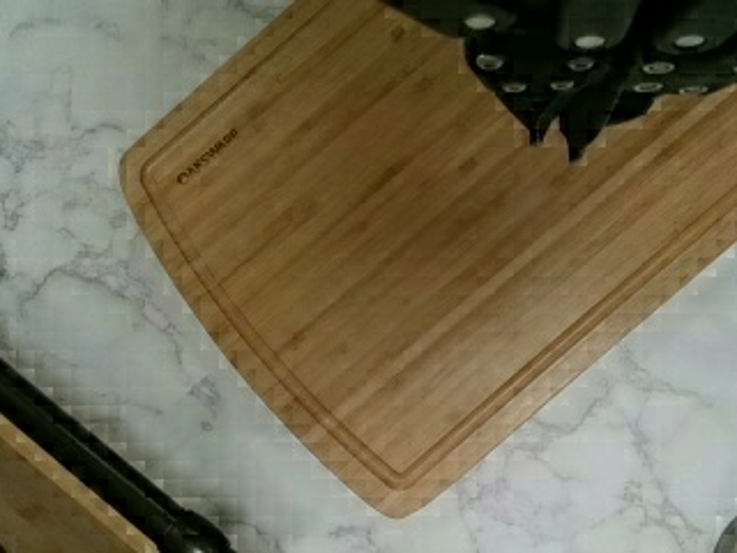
Using depth, how far is point (431,164) from point (224,411)? Answer: 8.2 inches
What distance is the board @ (475,254) from the camera at? Answer "not visible" if you can't see it. Answer: 16.9 inches
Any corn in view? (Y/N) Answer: N
